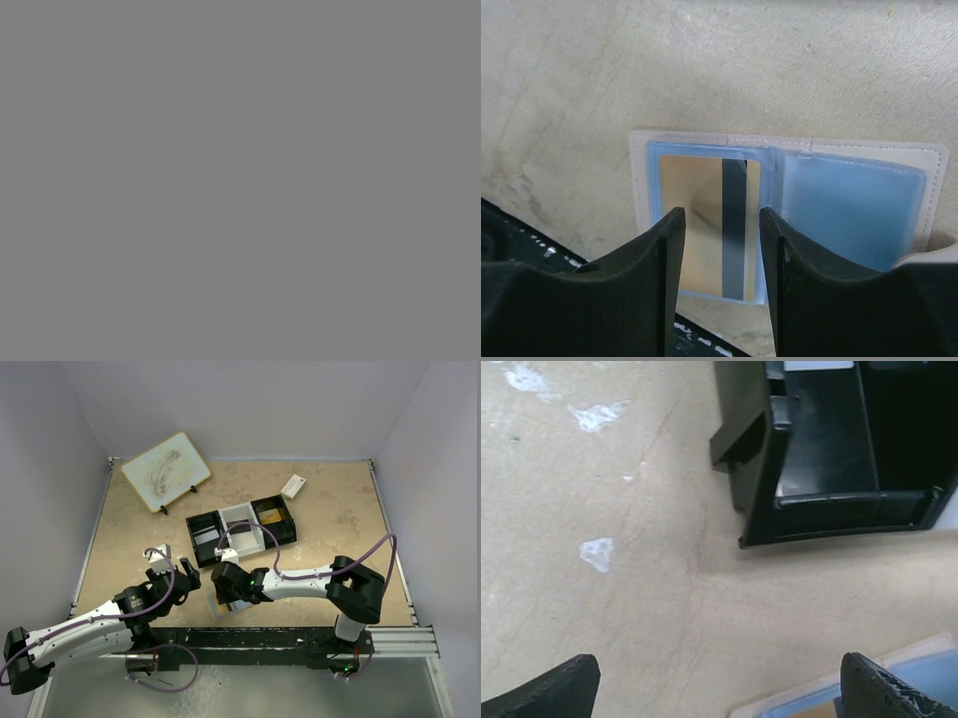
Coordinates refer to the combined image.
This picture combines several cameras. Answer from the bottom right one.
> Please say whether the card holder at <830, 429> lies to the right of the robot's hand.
Yep.
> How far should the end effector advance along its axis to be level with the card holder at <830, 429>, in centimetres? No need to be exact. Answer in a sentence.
In the gripper's forward direction, the gap from the tips to the card holder at <830, 429> measures 18 cm.
